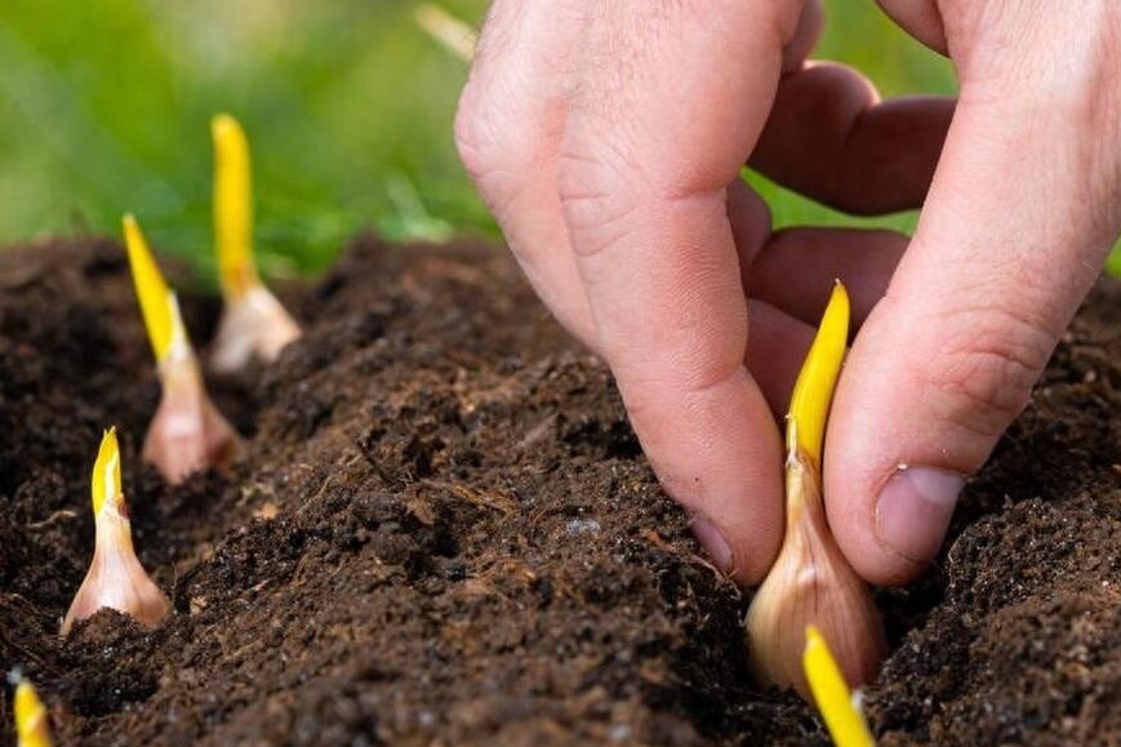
the yellow shoot tip at (844, 724) or the sprouting garlic clove at (179, 376) nearer to camera
the yellow shoot tip

Q: distance between the sprouting garlic clove at (179, 376) and the yellow shoot tip at (844, 724) (inches)?
about 7.1 inches

Depth of the surface at (475, 612) from the viewer (inches)?
about 14.5 inches

The planted garlic clove at (810, 541) is less than 8.3 inches from camera, true?
no

depth from camera for the surface at (583, 730)
Report lengths in inches.
about 13.4 inches

Along the viewing direction, how far away is the surface at (684, 29) (inches)?
about 15.3 inches

Compute the depth of the surface at (585, 130) in camera coordinates. Report lengths in inches.
about 15.7 inches

